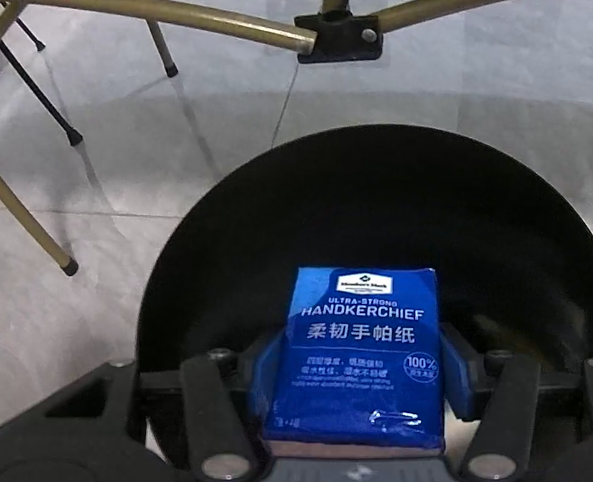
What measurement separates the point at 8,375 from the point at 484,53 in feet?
2.952

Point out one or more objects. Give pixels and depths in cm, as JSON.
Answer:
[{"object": "blue handkerchief pack", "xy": [363, 351], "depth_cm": 12.7}]

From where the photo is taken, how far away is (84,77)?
885 mm

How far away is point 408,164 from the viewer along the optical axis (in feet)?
0.828

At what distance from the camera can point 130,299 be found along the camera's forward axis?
54.3 centimetres

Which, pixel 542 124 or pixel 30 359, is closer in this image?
pixel 30 359

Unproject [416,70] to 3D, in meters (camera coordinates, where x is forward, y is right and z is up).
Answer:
(0.684, 0.190, 0.280)

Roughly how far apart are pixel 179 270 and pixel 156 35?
64.9 cm

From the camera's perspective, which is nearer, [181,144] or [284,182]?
[284,182]

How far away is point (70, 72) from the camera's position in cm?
92.1

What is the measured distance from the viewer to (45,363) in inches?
20.27

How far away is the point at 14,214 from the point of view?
471 millimetres

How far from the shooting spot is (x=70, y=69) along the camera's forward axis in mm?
930

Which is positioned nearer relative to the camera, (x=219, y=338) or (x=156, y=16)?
(x=156, y=16)

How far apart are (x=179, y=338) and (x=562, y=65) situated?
75.2 cm

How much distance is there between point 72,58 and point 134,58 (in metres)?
0.230

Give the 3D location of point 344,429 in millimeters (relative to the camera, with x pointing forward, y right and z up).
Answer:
(111, 11, -49)

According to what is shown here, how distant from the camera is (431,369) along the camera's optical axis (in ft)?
0.394
